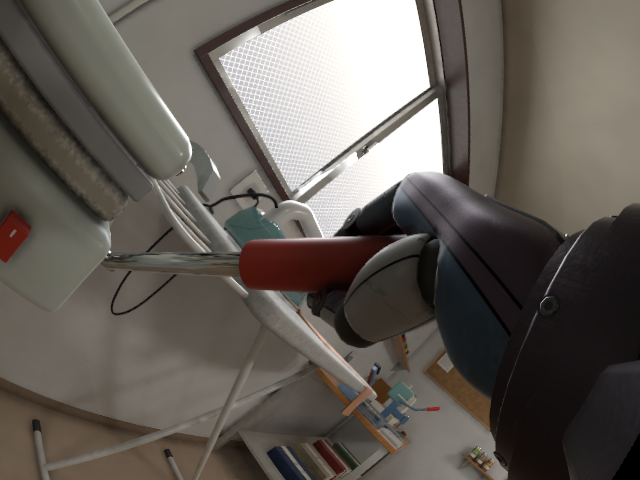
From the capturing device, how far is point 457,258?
0.064 metres

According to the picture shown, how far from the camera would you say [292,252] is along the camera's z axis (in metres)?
0.138

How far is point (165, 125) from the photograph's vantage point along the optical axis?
14.7 centimetres

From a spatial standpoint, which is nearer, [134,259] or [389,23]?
[134,259]

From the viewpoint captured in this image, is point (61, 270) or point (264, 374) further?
point (264, 374)

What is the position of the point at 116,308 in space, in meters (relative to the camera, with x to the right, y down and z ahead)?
(-0.533, 0.180, 0.682)

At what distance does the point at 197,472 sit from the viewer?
0.790 metres

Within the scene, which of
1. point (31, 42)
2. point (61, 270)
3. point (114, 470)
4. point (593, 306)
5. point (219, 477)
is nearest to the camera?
point (593, 306)

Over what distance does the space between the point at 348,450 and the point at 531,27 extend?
10.369 feet

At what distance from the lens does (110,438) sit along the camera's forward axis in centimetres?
80.0

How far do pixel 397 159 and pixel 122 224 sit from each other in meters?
1.085

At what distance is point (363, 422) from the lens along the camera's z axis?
3.984 ft

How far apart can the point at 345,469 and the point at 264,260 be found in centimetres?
211.6

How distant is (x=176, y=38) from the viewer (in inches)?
18.51

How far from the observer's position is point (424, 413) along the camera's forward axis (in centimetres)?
241.3

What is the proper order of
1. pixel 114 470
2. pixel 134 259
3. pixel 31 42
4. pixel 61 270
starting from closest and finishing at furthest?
pixel 31 42 < pixel 61 270 < pixel 134 259 < pixel 114 470

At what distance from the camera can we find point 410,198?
0.099 m

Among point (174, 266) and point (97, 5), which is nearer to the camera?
point (97, 5)

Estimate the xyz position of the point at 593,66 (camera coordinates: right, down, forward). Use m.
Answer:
(1.191, -0.755, 0.825)

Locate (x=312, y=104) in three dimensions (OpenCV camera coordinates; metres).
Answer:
(-0.024, -0.434, 0.932)

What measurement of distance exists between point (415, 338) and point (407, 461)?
3.788 ft

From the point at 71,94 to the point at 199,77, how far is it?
1.726 feet

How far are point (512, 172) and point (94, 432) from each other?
2526mm
